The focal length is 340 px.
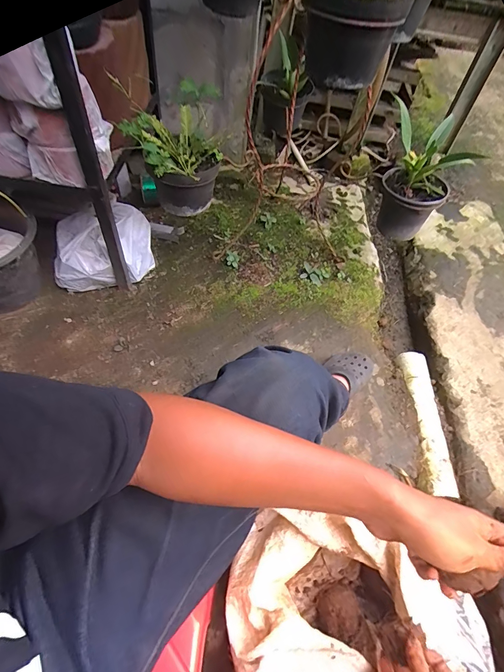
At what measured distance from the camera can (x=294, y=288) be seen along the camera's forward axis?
3.565 feet

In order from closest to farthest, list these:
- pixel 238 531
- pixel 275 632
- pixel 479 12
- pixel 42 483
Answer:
pixel 42 483
pixel 238 531
pixel 275 632
pixel 479 12

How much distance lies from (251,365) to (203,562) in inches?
8.62

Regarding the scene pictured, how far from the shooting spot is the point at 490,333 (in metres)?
1.05

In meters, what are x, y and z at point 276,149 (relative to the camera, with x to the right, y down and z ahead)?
(0.101, -0.780, 1.440)

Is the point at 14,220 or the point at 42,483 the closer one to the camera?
the point at 42,483

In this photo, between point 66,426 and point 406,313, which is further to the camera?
point 406,313

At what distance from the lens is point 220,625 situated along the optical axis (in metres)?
0.59

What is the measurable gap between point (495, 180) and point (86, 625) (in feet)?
6.66

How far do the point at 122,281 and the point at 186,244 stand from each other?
0.819 ft

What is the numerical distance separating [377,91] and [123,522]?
1452mm

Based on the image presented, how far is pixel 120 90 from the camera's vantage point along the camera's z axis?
73.0 centimetres

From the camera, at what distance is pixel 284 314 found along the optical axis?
1031mm

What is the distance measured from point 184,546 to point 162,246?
963 millimetres

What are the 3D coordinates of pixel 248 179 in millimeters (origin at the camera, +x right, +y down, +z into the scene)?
(-14, -591, 1297)

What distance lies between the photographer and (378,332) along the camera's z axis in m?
1.11

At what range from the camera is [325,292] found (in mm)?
1090

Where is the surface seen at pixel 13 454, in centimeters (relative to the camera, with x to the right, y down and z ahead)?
(-13.6, 6.8, 19.7)

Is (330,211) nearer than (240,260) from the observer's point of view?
No

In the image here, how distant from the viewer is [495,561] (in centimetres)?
29.3

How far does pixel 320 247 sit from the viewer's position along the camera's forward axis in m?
1.21

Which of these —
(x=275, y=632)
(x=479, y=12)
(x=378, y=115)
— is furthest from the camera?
(x=378, y=115)

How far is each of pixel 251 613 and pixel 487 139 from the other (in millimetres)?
2230
